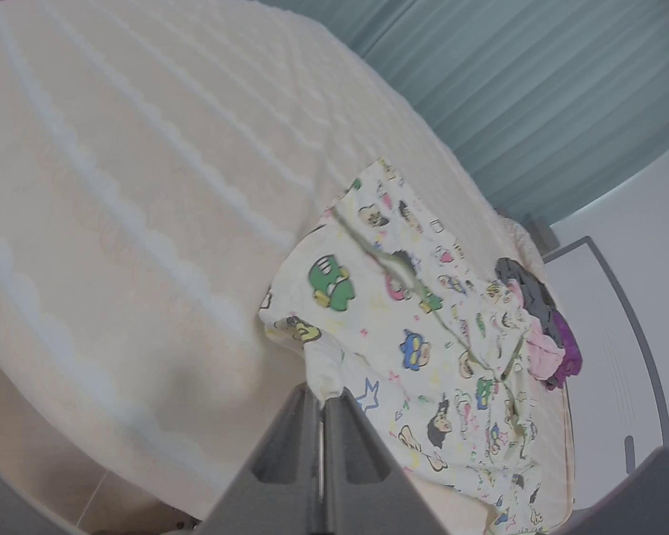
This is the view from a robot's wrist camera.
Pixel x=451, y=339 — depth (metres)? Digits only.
0.290
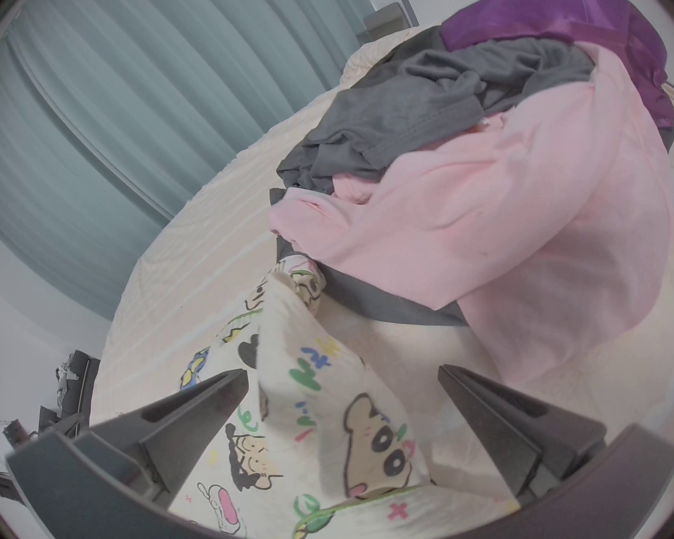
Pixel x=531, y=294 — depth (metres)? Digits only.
0.063
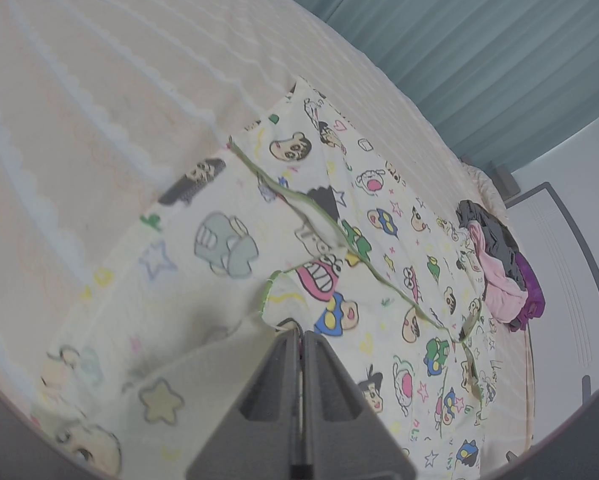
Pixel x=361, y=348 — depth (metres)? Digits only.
0.177
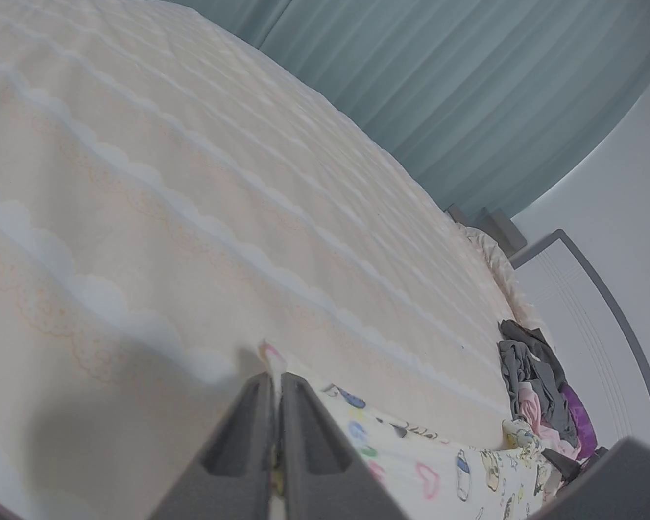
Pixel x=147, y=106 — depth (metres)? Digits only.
0.156
